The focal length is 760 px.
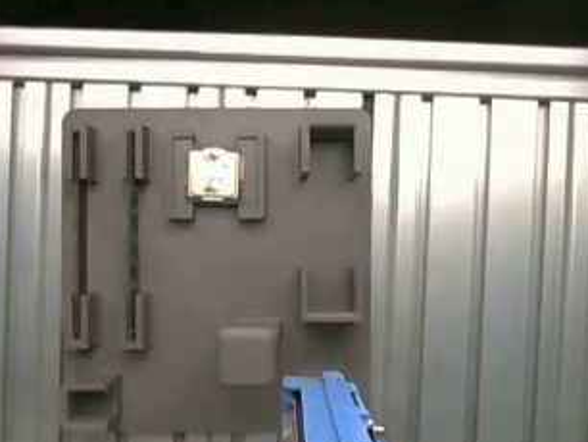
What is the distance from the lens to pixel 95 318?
1.630ft

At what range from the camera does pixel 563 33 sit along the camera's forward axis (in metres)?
1.345

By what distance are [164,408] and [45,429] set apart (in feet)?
0.281

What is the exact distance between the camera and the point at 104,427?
47.0 cm

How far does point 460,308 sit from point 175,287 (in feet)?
0.629

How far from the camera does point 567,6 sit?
1.344 metres

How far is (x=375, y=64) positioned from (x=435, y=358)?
20.3cm

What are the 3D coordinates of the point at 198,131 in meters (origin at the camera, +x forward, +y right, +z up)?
(0.507, -0.063, 0.058)

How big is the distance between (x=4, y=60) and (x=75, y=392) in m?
0.230

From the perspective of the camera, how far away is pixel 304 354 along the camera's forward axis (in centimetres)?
50.4

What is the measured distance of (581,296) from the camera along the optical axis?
20.16 inches

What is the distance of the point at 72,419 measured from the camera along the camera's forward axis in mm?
472

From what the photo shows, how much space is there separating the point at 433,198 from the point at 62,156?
0.805 feet

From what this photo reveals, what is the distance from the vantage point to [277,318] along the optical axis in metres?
0.503

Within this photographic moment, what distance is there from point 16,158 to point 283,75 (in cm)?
19.0

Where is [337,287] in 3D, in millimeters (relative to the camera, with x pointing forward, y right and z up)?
(504, 29, -44)

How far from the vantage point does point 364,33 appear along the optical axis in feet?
4.416

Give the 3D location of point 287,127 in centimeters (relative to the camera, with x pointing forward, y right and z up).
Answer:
(50.9, -0.4, 6.1)
